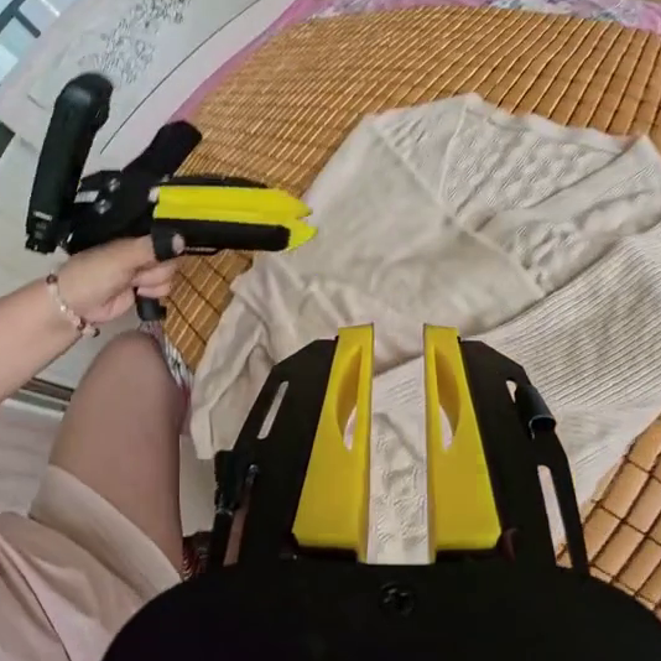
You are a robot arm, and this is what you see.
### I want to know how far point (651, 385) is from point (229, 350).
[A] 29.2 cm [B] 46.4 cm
B

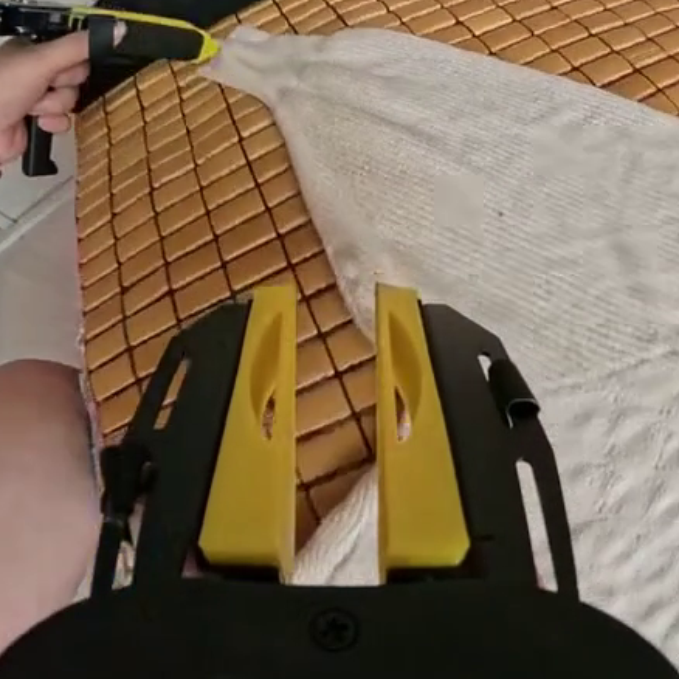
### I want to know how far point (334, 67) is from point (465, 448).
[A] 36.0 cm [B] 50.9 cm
A

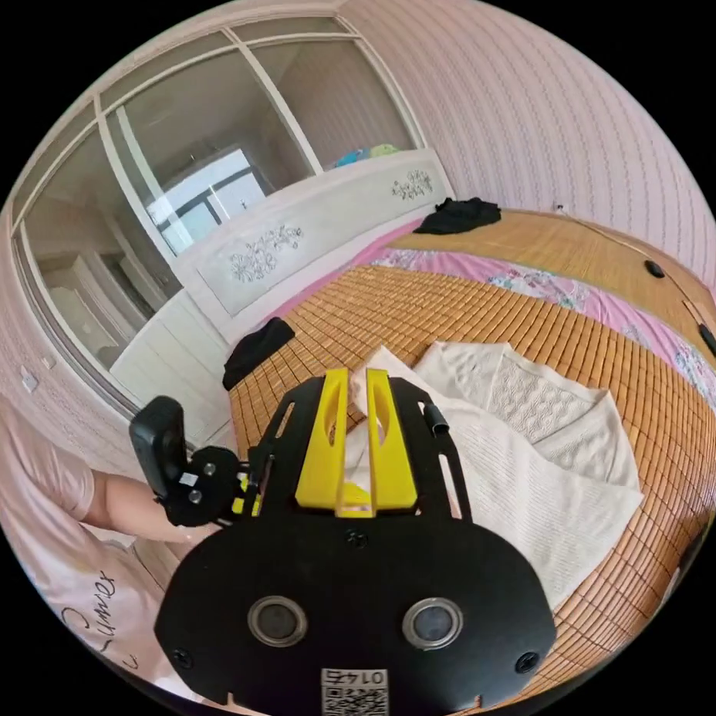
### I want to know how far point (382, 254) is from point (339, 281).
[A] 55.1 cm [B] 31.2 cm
B

